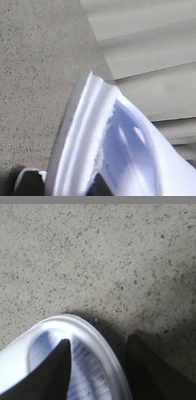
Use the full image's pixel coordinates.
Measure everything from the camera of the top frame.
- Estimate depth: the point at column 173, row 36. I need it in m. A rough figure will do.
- 0.77 m.
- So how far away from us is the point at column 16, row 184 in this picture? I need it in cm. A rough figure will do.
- 37 cm.
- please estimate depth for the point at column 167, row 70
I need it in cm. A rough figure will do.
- 85 cm.
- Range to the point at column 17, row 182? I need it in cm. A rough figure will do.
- 37 cm.
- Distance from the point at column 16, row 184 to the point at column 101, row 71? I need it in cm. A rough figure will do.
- 41 cm.
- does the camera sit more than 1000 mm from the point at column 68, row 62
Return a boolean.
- False
